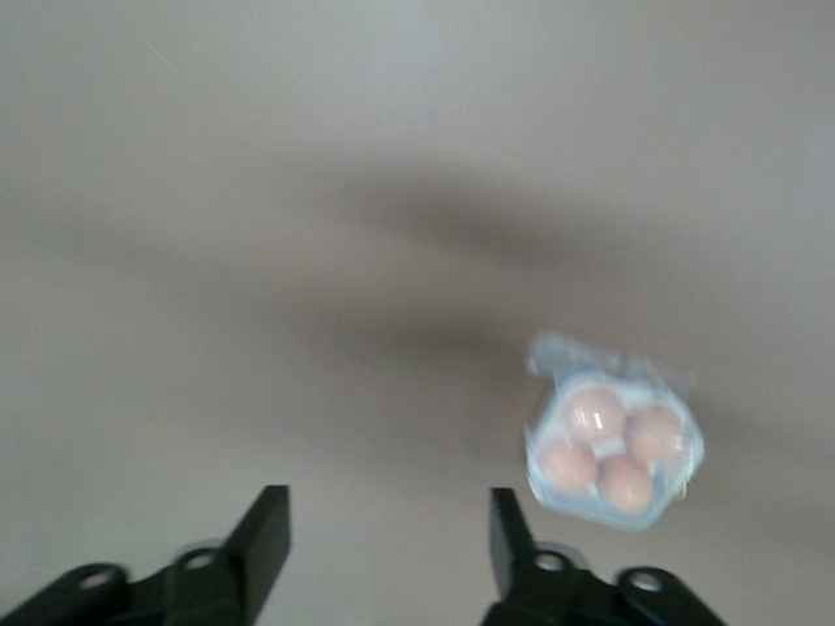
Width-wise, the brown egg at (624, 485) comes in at 3.7 centimetres.
